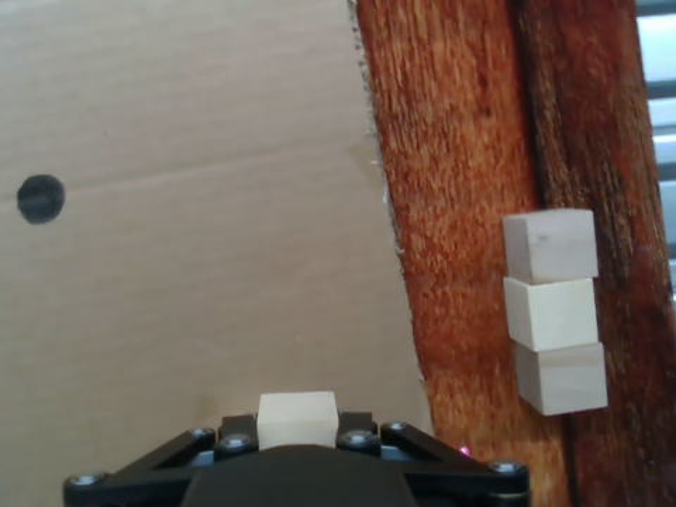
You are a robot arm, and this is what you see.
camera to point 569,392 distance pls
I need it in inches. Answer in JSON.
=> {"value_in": 11.6}
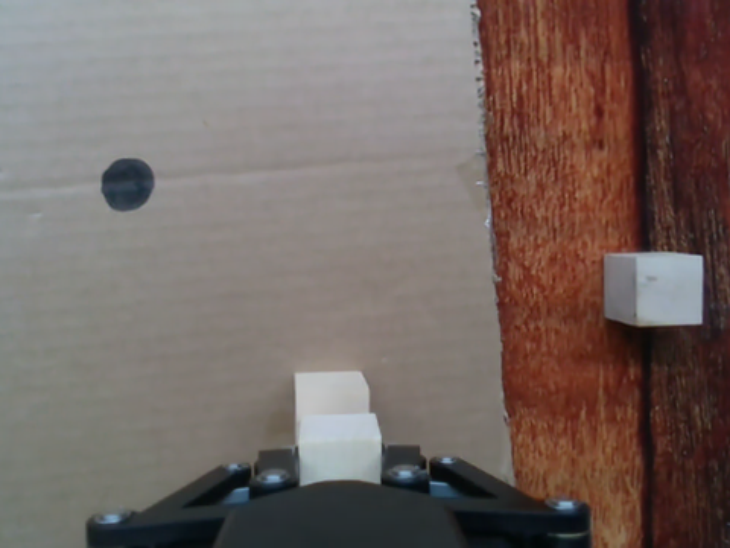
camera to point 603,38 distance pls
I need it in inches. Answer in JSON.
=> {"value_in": 12.4}
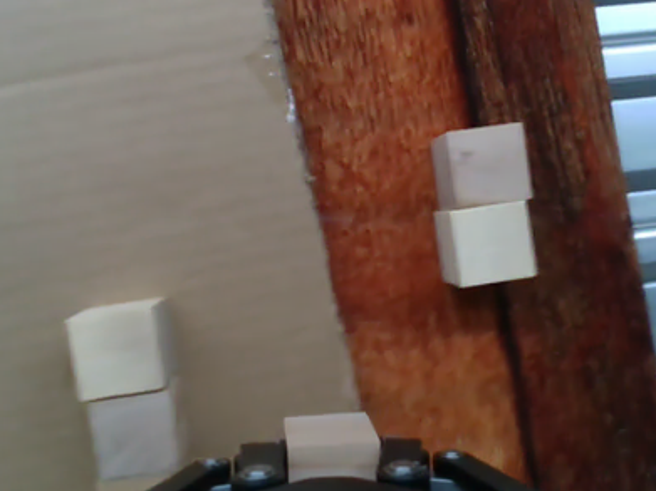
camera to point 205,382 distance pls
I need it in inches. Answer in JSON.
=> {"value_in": 11.8}
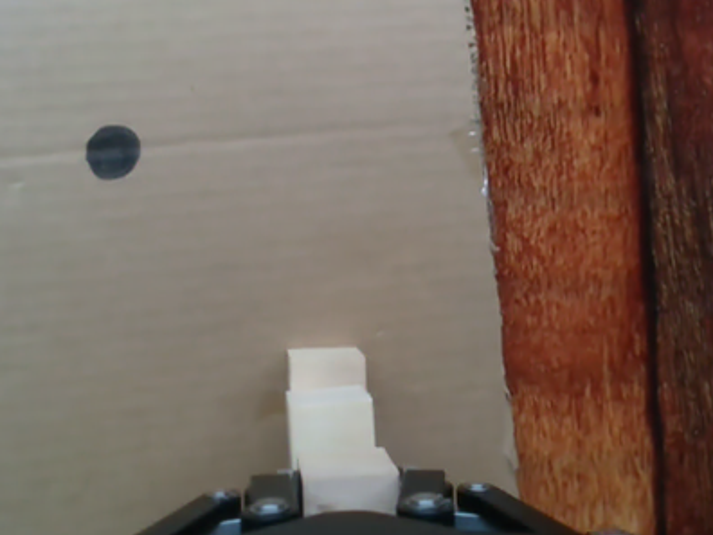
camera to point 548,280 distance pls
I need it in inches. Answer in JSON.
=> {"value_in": 14.4}
